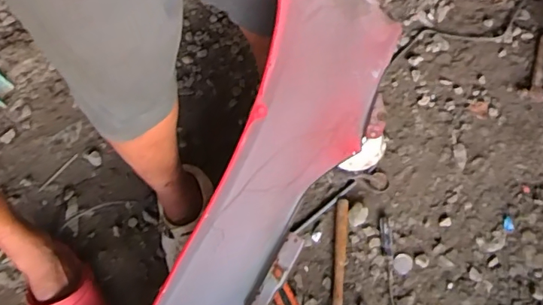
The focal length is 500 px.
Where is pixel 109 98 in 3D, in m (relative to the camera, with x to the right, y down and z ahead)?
(-0.211, -0.070, 0.667)

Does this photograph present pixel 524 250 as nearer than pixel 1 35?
Yes

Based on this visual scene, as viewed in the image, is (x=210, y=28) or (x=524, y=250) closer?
(x=524, y=250)

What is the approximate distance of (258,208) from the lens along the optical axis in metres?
0.897

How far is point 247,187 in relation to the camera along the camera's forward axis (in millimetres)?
861

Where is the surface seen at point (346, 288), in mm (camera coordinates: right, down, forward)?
(148, 267, 982)

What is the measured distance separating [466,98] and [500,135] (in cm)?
11.3

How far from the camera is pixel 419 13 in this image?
120.1 centimetres

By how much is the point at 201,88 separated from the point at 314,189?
0.348 metres

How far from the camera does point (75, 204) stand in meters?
1.045

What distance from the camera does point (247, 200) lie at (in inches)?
34.42

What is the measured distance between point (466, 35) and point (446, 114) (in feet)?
0.709

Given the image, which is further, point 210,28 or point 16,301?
point 210,28

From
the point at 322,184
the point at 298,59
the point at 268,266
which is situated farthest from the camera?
the point at 322,184

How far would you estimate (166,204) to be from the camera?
37.19 inches

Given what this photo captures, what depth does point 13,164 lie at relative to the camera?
1.073m

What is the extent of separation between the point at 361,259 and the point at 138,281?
438 millimetres

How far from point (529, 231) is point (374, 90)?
0.448 m

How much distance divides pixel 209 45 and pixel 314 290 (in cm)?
60.4

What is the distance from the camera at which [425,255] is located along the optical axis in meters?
1.002

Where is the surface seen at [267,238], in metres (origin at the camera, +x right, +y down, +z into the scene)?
(-0.007, 0.161, 0.941)

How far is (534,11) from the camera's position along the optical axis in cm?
118.0

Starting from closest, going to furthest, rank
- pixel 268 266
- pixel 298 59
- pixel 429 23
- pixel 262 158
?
pixel 298 59 < pixel 262 158 < pixel 268 266 < pixel 429 23
